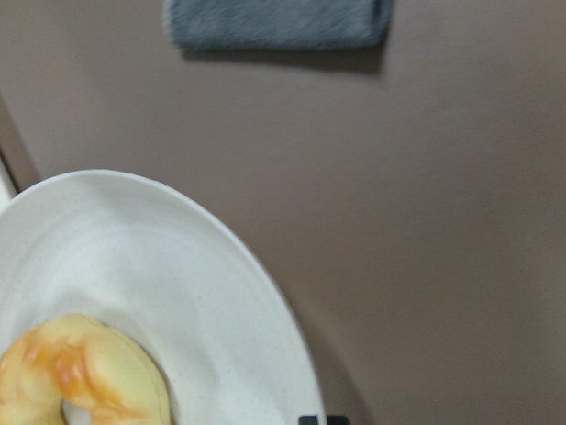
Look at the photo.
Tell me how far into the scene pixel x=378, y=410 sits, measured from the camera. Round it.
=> Roughly 24 cm.
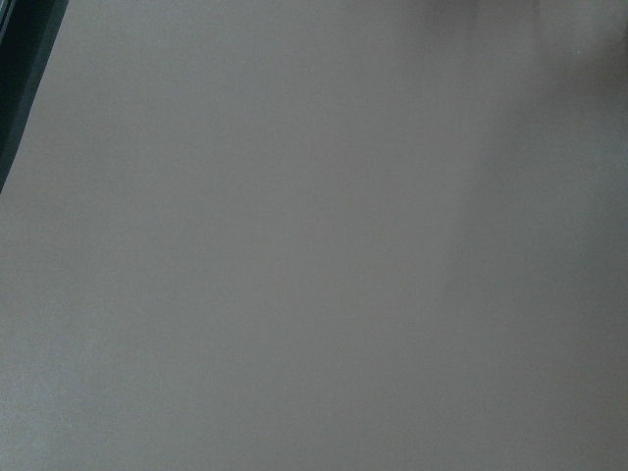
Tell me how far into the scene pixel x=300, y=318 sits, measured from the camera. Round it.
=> Roughly 33 cm.
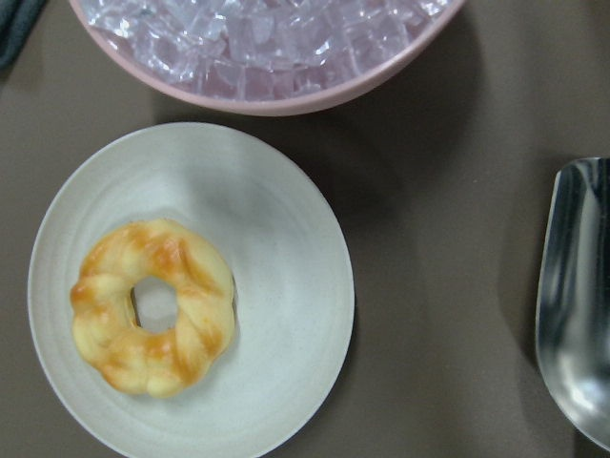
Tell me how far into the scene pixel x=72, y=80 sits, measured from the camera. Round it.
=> Roughly 31 cm.
